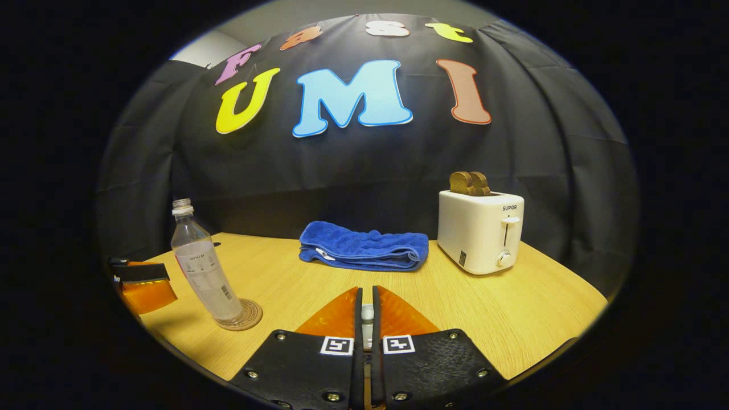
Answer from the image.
<question>please estimate depth for the white toaster at column 480, row 230
(A) 15.1 in
(B) 21.9 in
(C) 7.2 in
(D) 10.4 in</question>
<answer>D</answer>
<question>Along the viewing direction, how far away is the folded blue towel at column 364, row 246?
(A) 17.3 in
(B) 9.3 in</question>
<answer>A</answer>
<question>Which one is closer up, the spot at column 363, row 191 or the lid knob at column 367, row 316?
(A) the lid knob at column 367, row 316
(B) the spot at column 363, row 191</question>
<answer>A</answer>
<question>Quick one: depth of the spot at column 342, row 203?
(A) 11.8 in
(B) 20.3 in</question>
<answer>B</answer>
